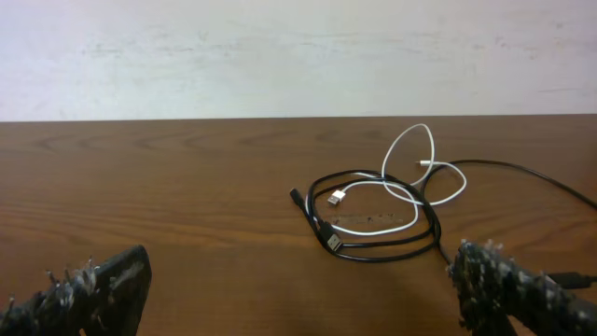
The distance between the lens and the surface at <174, 315> is 10.3 in.
Measured from the camera, the farther of the surface at <430, 264> and the surface at <230, 204> is the surface at <230, 204>.
The Euclidean distance from the surface at <430, 264> to the surface at <567, 106> measures 20.6 in.
The depth of the surface at <244, 151> is 19.7 in.
When the surface at <357, 25> and the surface at <135, 276> are compared by distance to the camera, the closer is the surface at <135, 276>.
The actual distance between the surface at <174, 315> and the surface at <357, 25> is close to 19.5 in.
The camera is separated from the surface at <567, 106> by 22.7 in.
